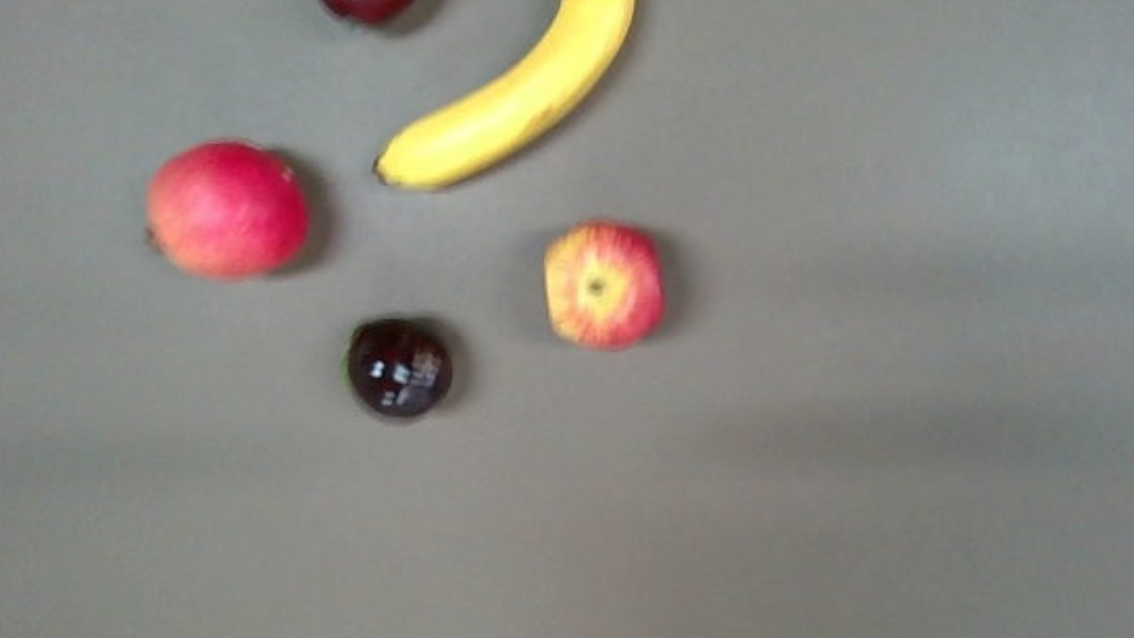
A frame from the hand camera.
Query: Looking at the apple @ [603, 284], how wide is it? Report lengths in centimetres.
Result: 6.3 cm
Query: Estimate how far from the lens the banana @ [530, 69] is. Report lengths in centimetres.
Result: 42.6 cm
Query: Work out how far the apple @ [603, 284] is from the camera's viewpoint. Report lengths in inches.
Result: 16.7 in
